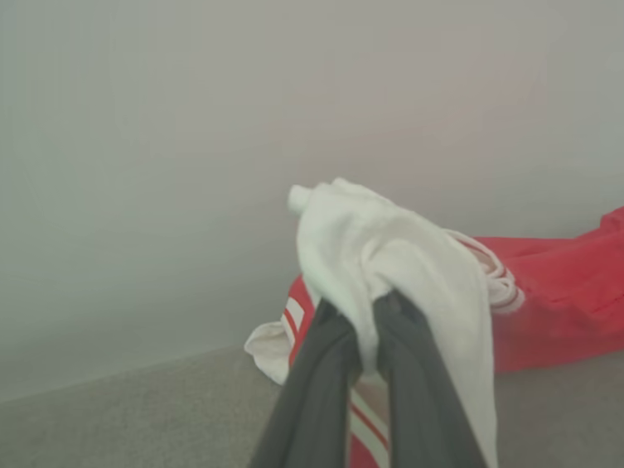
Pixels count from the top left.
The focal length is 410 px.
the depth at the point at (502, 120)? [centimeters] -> About 35.7 cm.
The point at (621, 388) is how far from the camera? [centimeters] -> About 21.9 cm.
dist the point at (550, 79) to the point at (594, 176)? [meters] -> About 0.151 m.
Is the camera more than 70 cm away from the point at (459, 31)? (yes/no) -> No.
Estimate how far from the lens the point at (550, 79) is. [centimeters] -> About 34.2 cm.
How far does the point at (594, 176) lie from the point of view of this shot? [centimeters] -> About 42.0 cm.
